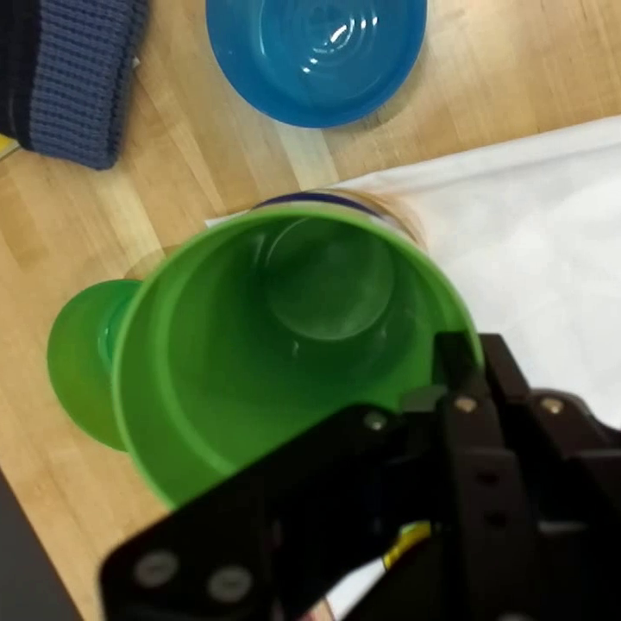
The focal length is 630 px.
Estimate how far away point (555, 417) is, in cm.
12.2
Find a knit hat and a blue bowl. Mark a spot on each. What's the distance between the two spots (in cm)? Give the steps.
Knit hat: at (17, 61), depth ≈ 38.2 cm
Blue bowl: at (316, 57), depth ≈ 39.1 cm
Offset in the image plane ≈ 18.0 cm
Depth offset = 39.1 − 38.2 = 0.9 cm
Distance = √(offset in the image plane² + depth offset²) = √(18.0² + 0.9²) = 18.0 cm
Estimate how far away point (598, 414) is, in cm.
42.8
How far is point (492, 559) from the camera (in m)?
0.08
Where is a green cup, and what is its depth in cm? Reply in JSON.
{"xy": [281, 322], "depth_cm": 27.6}
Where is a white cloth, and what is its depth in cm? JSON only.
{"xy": [561, 214], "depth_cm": 39.4}
